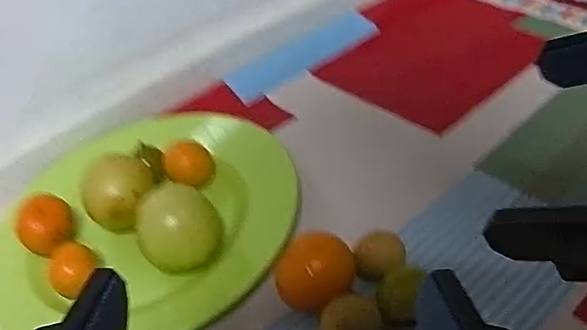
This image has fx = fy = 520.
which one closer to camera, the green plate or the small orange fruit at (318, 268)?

the small orange fruit

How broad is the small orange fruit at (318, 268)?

1.6 in

